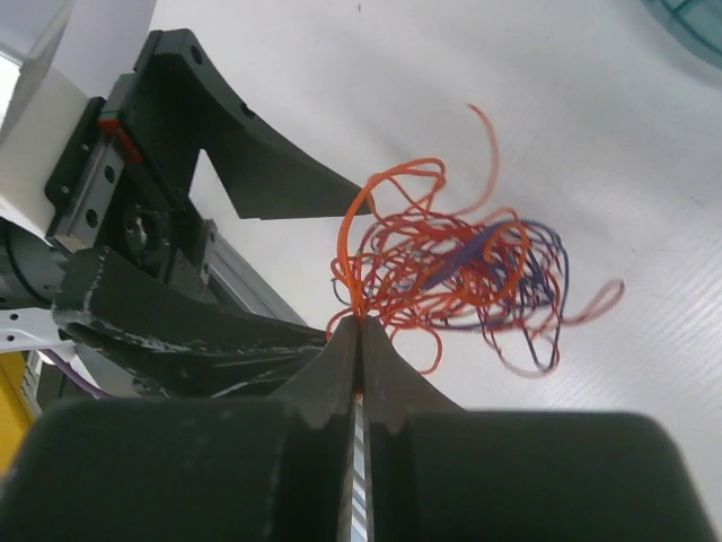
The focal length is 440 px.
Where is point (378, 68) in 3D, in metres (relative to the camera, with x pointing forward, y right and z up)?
(0.371, 0.014, 0.176)

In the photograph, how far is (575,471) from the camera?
3.0cm

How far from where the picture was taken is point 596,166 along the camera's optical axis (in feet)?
0.950

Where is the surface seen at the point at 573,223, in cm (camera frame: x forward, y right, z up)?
(30.0, 14.5, 3.7)

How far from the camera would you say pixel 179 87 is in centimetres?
18.4

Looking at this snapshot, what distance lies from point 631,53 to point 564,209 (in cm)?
10.2

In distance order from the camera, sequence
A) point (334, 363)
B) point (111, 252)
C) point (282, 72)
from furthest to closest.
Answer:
1. point (282, 72)
2. point (111, 252)
3. point (334, 363)

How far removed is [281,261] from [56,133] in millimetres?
312

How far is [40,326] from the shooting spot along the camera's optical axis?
0.191 metres

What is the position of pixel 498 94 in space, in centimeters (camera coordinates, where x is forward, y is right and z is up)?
(32.0, 9.9, 13.3)

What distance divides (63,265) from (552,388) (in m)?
0.306

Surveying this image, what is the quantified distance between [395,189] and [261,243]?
17.0cm

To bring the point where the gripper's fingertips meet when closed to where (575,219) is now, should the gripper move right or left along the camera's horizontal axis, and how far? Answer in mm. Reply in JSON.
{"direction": "right", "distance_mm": 147}

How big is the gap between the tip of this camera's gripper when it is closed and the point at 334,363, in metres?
0.051

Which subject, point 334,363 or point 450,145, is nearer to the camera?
point 334,363

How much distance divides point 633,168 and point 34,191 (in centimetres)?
31.3

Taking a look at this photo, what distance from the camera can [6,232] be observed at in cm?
16.3

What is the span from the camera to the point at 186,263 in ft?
0.637

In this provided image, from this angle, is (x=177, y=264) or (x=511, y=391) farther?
(x=511, y=391)

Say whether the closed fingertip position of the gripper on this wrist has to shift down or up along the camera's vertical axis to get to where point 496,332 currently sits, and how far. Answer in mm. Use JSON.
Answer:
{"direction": "down", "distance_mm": 24}

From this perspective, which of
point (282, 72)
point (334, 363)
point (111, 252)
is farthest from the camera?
point (282, 72)

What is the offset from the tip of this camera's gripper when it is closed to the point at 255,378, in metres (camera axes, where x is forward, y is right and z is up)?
(0.030, -0.042, -0.024)

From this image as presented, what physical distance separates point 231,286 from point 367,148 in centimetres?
22.7

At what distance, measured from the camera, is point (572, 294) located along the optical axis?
305 mm

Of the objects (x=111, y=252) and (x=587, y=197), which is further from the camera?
(x=587, y=197)

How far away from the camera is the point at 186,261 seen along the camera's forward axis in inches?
7.66

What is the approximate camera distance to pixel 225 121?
197mm
